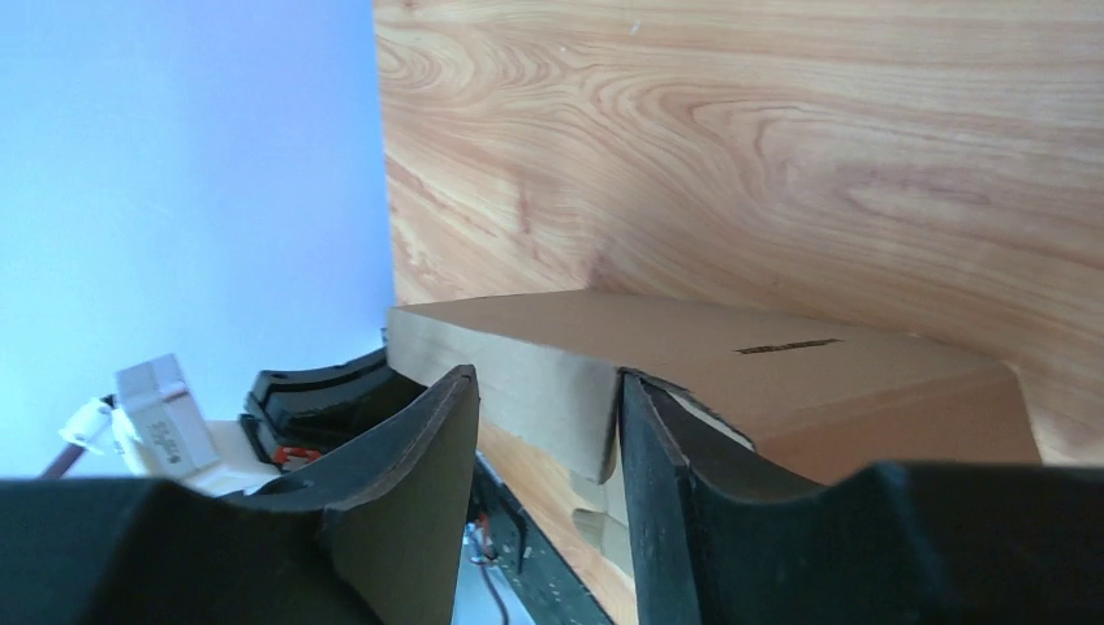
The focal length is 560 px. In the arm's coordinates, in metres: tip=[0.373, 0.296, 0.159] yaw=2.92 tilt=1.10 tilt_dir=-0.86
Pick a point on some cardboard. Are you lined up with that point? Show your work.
Cardboard: at (841, 396)
Going straight down, the gripper lands at: (574, 363)
Error right in the picture ~ 0.052 m
Error up in the picture ~ 0.000 m
Picture right, in the arm's axes = (cos(yaw), sin(yaw)) = (cos(2.92), sin(2.92)) = (-0.976, 0.220)
Picture up, in the arm's axes = (-sin(yaw), cos(yaw)) = (-0.220, -0.976)
Move = error right * picture right + error up * picture up = 0.052 * (-0.976, 0.220) + 0.000 * (-0.220, -0.976) = (-0.051, 0.011) m
Target = tip + move = (0.373, 0.296) + (-0.051, 0.011) = (0.322, 0.307) m
Length of the move = sqrt((-0.051)**2 + 0.011**2) = 0.052 m
Lined up (within 0.02 m)? 0.052 >= 0.02, so no
